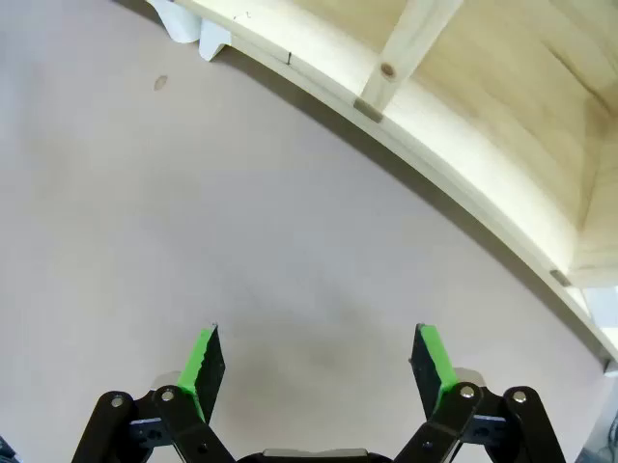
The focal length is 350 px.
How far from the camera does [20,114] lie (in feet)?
0.791

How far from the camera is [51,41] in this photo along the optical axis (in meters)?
0.255

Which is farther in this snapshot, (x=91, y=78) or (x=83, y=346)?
(x=91, y=78)

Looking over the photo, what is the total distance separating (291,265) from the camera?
25.4 centimetres

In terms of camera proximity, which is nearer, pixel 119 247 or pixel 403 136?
pixel 403 136

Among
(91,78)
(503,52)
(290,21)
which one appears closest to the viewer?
(290,21)

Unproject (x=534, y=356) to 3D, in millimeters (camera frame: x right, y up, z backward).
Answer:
(211, -110, -268)

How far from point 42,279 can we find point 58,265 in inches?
0.79

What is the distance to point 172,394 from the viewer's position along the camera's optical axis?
91mm

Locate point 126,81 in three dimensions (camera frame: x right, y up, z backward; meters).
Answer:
(-0.162, 0.141, -0.259)

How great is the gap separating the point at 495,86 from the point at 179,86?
25.8 cm

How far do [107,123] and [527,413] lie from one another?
1.072ft

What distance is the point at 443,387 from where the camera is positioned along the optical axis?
9.5 centimetres

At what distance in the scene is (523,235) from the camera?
0.695 feet

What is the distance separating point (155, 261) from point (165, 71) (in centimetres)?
16.6

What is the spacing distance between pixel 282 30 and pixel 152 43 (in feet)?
0.483

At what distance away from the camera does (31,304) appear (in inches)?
8.70

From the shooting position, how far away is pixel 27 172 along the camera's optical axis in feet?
0.773

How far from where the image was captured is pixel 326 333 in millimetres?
250

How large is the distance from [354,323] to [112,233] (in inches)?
7.76

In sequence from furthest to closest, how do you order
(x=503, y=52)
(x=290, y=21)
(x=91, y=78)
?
(x=91, y=78) → (x=503, y=52) → (x=290, y=21)

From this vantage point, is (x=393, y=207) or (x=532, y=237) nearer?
(x=532, y=237)

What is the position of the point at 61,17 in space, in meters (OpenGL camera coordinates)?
(-0.278, 0.249, -0.260)
